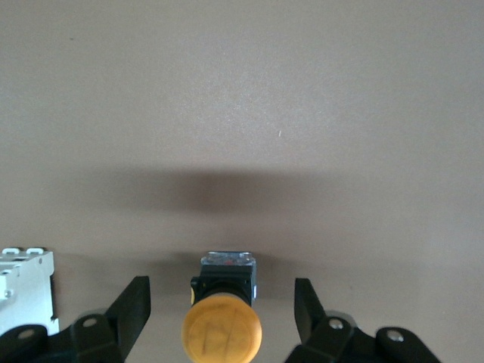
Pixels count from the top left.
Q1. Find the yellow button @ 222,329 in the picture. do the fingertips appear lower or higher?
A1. In the picture, the fingertips appear higher than the yellow button @ 222,329.

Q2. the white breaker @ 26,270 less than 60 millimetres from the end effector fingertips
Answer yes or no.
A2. no

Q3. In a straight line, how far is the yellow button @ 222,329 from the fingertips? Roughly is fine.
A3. My estimate: 3 centimetres.

